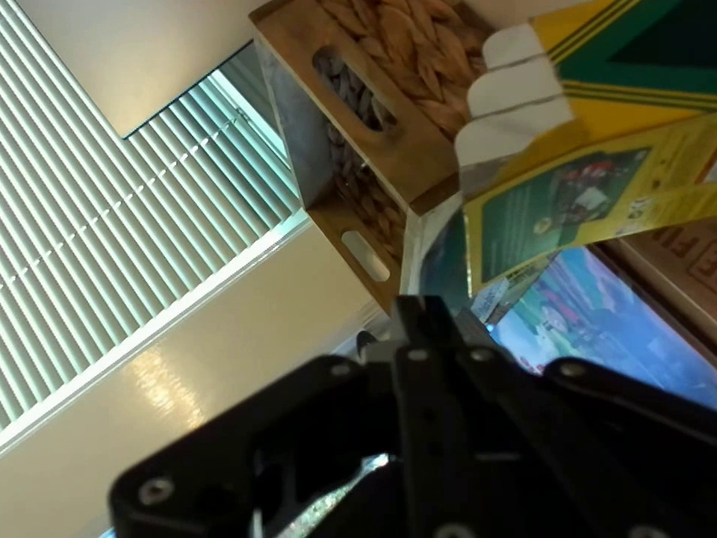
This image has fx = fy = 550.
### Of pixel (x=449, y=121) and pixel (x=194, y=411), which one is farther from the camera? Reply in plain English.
Looks like pixel (x=194, y=411).

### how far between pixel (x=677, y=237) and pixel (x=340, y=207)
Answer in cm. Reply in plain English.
About 38.9 cm apart.

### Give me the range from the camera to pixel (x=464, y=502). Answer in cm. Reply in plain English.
It's 7.5 cm away.

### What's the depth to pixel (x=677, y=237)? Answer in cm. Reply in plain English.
Looks like 30.7 cm.

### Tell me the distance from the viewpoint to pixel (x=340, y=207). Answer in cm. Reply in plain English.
Depth: 64.1 cm.

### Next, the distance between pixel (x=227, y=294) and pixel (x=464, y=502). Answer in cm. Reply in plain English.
Around 62.8 cm, point to point.

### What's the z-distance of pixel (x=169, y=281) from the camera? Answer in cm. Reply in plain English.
It's roughly 70.4 cm from the lens.

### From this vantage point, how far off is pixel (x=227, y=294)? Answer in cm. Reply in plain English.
That's 67.7 cm.

